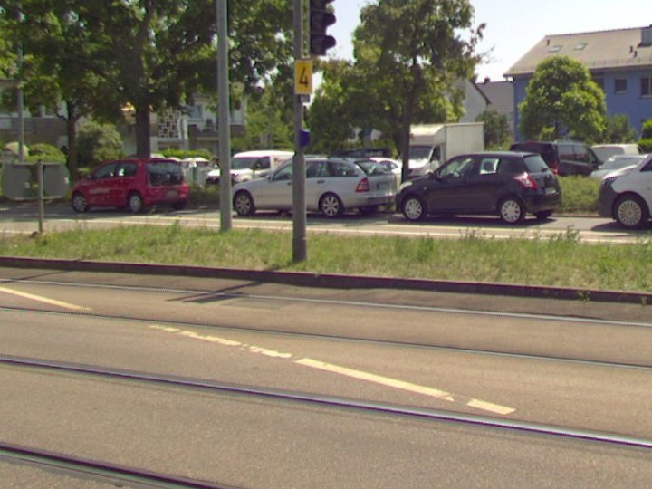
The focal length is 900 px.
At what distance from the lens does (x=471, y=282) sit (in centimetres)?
942

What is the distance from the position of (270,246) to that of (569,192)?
10176mm

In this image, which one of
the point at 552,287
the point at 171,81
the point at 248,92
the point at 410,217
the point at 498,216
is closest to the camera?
the point at 552,287

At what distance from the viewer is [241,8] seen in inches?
1176

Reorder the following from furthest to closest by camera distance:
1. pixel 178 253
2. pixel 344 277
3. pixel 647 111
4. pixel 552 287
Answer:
pixel 647 111
pixel 178 253
pixel 344 277
pixel 552 287

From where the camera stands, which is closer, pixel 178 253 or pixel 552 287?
pixel 552 287

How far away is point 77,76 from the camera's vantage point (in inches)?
1163

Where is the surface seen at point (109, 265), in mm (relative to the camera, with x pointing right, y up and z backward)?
(-2718, -231, -12165)

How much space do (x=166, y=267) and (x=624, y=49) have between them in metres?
53.4

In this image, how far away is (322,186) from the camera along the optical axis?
21.6 m

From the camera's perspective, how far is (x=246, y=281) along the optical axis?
36.1 feet

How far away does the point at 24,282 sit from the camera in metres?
11.9

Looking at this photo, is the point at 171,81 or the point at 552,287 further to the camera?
the point at 171,81

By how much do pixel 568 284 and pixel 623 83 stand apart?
5206 cm

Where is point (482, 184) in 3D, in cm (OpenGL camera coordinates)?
(328, 121, -1870)

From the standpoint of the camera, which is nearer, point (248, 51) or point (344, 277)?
point (344, 277)

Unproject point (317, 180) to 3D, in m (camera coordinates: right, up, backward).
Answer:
(-0.18, 1.48, -21.78)

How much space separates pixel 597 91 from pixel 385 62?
26709mm

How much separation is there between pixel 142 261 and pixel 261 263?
1716 mm

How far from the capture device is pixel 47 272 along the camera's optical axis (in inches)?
499

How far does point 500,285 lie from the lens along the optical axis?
9157 mm

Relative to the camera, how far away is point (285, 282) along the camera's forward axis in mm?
10663

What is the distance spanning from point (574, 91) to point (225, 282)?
124ft
